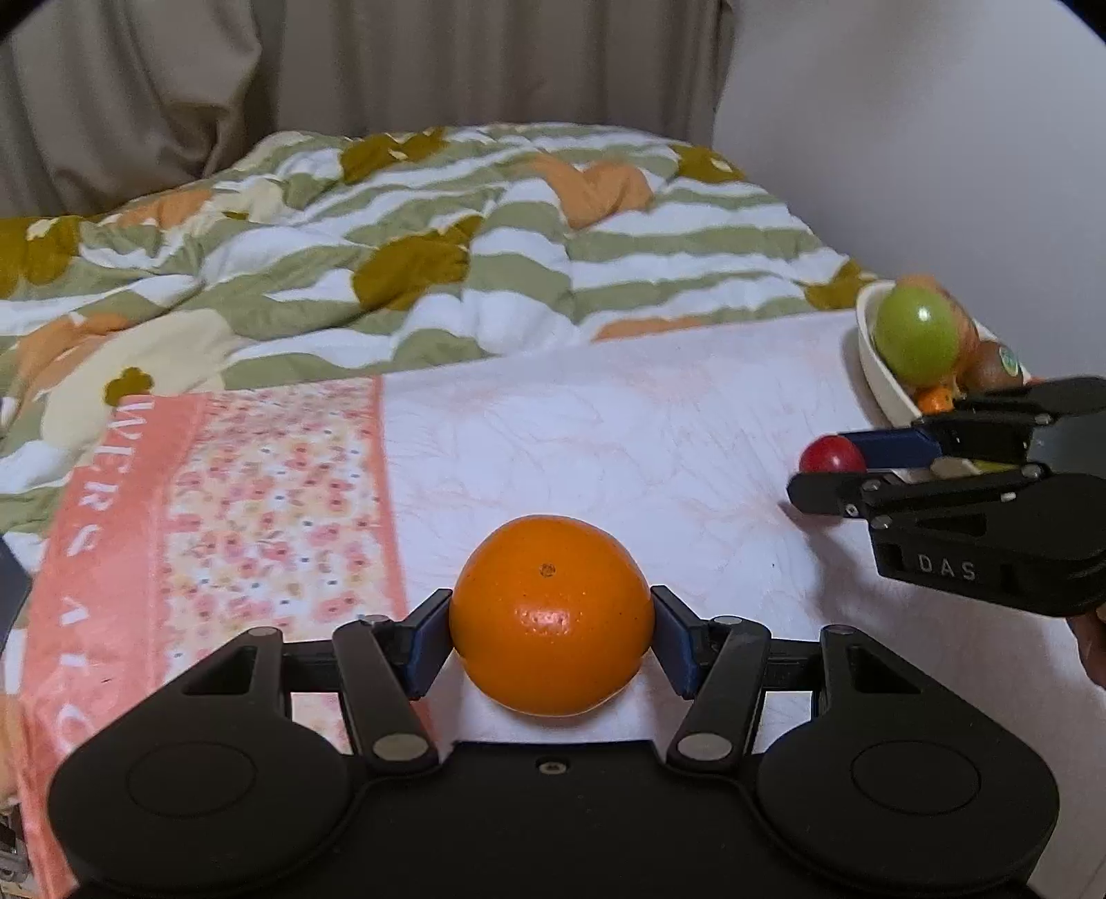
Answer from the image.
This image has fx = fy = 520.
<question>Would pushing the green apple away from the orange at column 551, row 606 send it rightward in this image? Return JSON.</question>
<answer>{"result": "yes"}</answer>
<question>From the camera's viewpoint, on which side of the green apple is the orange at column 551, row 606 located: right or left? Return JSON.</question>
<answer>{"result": "left"}</answer>
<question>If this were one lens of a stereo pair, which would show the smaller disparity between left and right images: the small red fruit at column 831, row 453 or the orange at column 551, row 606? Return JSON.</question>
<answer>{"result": "the small red fruit"}</answer>
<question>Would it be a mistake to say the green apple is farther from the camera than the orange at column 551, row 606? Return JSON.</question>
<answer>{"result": "no"}</answer>
